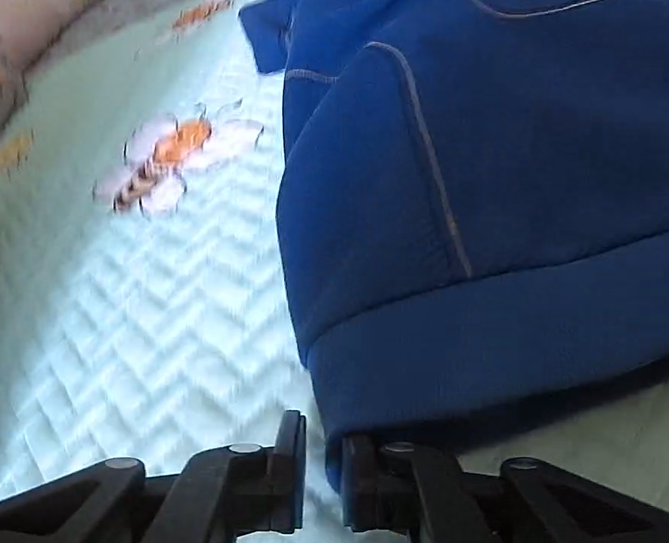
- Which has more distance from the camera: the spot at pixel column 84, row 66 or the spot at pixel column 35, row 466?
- the spot at pixel column 84, row 66
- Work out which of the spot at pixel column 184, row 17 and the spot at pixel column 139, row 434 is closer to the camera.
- the spot at pixel column 139, row 434
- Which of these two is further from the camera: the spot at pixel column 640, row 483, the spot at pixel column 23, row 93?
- the spot at pixel column 23, row 93
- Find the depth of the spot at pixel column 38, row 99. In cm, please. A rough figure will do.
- ~76 centimetres
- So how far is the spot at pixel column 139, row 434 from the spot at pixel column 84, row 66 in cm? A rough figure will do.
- ~77 centimetres
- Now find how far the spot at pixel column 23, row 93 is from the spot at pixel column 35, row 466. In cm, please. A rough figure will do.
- ~74 centimetres
